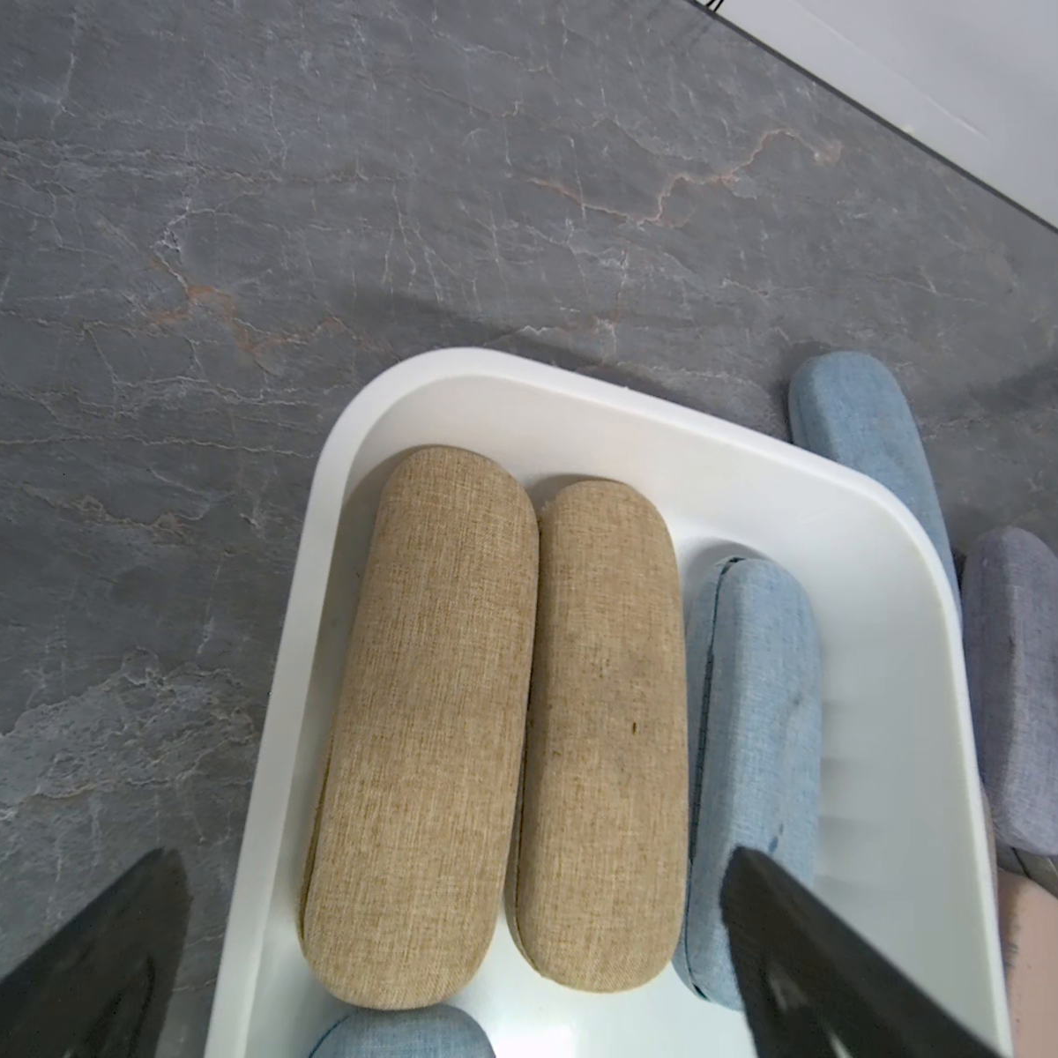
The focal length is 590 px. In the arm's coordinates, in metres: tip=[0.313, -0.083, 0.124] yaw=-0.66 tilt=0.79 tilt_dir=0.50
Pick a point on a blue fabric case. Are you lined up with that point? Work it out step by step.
Blue fabric case: pixel (755, 648)
Going straight down, the gripper lands at: (351, 791)
Offset right in the picture ≈ 0.158 m
Offset up in the picture ≈ 0.040 m
Picture right, in the arm's axes = (cos(yaw), sin(yaw)) = (cos(-0.66), sin(-0.66)) = (0.790, -0.613)
Picture up, in the arm's axes = (-sin(yaw), cos(yaw)) = (0.613, 0.790)
Move = offset right * picture right + offset up * picture up = 0.158 * (0.790, -0.613) + 0.040 * (0.613, 0.790) = (0.149, -0.065) m
New position = tip + move = (0.313, -0.083) + (0.149, -0.065) = (0.462, -0.148) m
Length of the move = sqrt(0.149^2 + (-0.065)^2) = 0.163 m
Lined up (within 0.02 m)? 0.163 >= 0.02, so no
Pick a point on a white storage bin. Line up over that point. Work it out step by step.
White storage bin: pixel (737, 490)
Going straight down, the gripper lands at: (351, 791)
Offset right in the picture ≈ 0.140 m
Offset up in the picture ≈ 0.095 m
Picture right, in the arm's axes = (cos(yaw), sin(yaw)) = (cos(-0.66), sin(-0.66)) = (0.790, -0.613)
Picture up, in the arm's axes = (-sin(yaw), cos(yaw)) = (0.613, 0.790)
Move = offset right * picture right + offset up * picture up = 0.140 * (0.790, -0.613) + 0.095 * (0.613, 0.790) = (0.169, -0.011) m
New position = tip + move = (0.313, -0.083) + (0.169, -0.011) = (0.482, -0.094) m
Length of the move = sqrt(0.169^2 + (-0.011)^2) = 0.169 m
Already lined up (within 0.02 m)? 0.169 >= 0.02, so no
